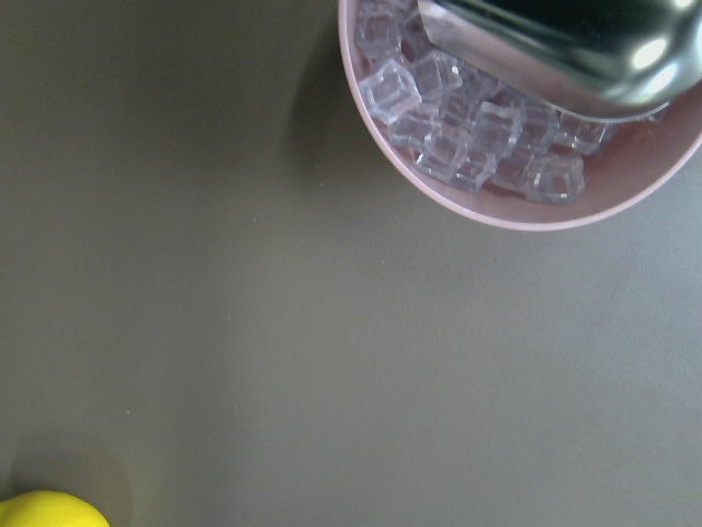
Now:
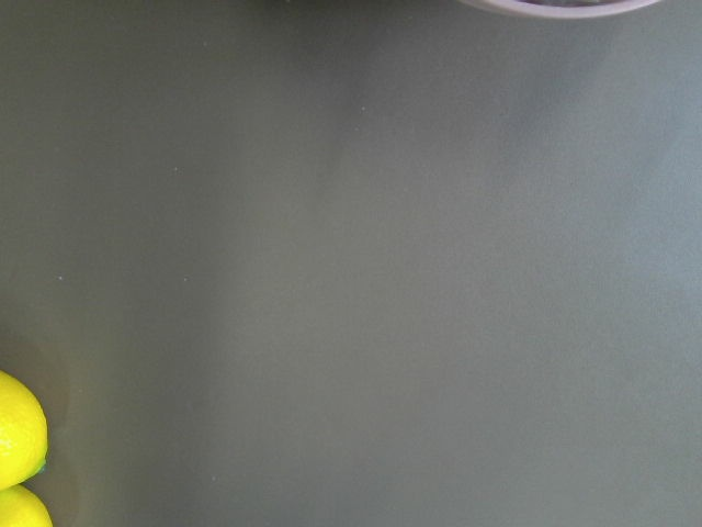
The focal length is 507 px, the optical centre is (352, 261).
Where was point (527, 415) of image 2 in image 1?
[532, 512]
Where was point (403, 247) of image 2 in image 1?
[422, 377]
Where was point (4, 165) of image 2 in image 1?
[91, 328]
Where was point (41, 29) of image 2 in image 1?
[127, 221]
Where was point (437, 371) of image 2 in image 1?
[454, 479]
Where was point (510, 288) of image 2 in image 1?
[512, 405]
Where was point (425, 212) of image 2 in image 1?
[439, 348]
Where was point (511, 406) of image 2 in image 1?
[519, 505]
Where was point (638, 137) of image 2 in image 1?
[607, 281]
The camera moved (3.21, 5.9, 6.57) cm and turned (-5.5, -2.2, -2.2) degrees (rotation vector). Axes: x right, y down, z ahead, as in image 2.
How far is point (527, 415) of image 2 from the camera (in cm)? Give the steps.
Same point in image 1: (532, 512)
Lens distortion: small
With the camera's turn undone = (532, 512) rotated by (5.5, 2.2, 2.2) degrees = (537, 464)
Parallax in y = 464 - 415 = 49 px
Pixels from centre = 464 - 261 = 203 px
Depth = (focal length · move down - pixels from centre · move ahead) / parallax = (507 · 5.9 - 203 · 6.57) / 49 = (2991.3 - 1333.71) / 49 = 1657.59 / 49 = 33.8 cm
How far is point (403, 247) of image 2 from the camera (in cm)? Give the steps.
Same point in image 1: (422, 377)
Lens distortion: small
With the camera's turn undone = (422, 377) rotated by (5.5, 2.2, 2.2) degrees = (437, 330)
Parallax in y = 330 - 247 = 83 px
Pixels from centre = 330 - 261 = 69 px
Depth = (focal length · move down - pixels from centre · move ahead) / parallax = (507 · 5.9 - 69 · 6.57) / 83 = (2991.3 - 453.33) / 83 = 2537.97 / 83 = 30.6 cm
